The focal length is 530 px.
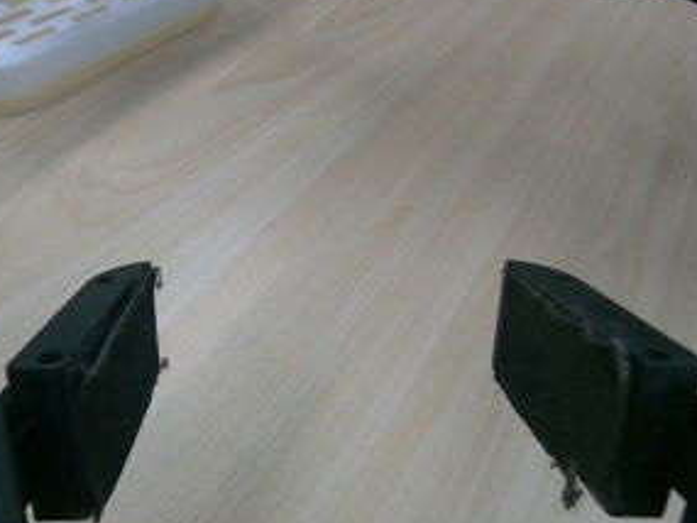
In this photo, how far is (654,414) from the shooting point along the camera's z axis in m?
0.071

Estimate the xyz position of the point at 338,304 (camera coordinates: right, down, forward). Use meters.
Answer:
(-0.004, 0.016, 0.203)

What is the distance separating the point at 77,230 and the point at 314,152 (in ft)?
0.361

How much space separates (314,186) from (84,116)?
0.107m

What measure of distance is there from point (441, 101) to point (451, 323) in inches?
5.40

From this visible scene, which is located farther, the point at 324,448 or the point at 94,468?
the point at 324,448

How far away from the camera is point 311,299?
201 mm

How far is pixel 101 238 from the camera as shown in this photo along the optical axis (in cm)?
19.1

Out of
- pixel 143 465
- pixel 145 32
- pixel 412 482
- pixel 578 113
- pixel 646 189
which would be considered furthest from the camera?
pixel 578 113

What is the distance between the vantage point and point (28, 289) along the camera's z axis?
17.2 cm

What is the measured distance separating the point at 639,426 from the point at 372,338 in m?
0.130

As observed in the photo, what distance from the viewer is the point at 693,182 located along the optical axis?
30.5 centimetres

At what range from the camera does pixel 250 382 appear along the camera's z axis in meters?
0.176

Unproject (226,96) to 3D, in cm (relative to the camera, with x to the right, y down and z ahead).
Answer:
(-6.0, -8.0, 25.3)

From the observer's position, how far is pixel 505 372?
9.7cm

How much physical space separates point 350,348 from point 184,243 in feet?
0.245

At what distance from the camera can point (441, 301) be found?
21.6 centimetres

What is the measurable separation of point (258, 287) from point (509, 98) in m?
0.196

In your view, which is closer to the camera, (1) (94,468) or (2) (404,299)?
(1) (94,468)

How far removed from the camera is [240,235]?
0.209 m

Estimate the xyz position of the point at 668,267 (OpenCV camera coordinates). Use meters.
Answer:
(0.146, 0.003, 0.262)

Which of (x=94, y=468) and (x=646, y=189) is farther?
(x=646, y=189)

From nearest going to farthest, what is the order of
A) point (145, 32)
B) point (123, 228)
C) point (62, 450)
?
point (62, 450) < point (123, 228) < point (145, 32)
